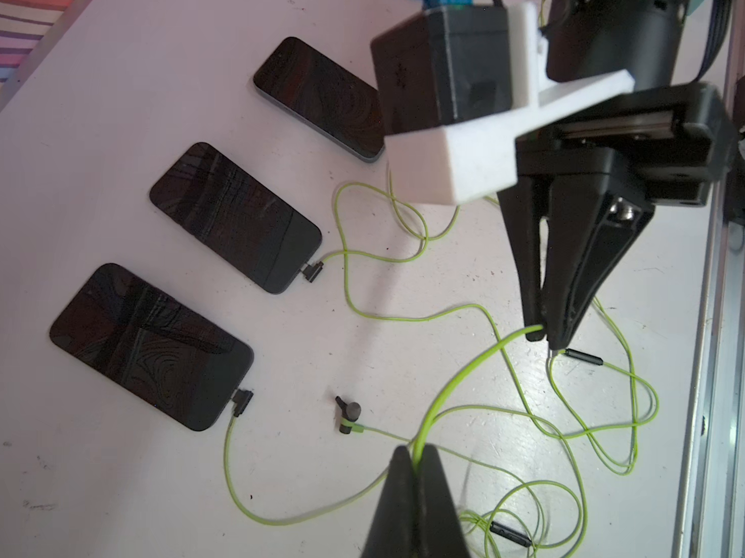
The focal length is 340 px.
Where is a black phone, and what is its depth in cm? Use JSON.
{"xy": [123, 328], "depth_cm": 27.7}
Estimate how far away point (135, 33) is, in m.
0.350
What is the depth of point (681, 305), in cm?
34.9
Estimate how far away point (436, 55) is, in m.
0.084
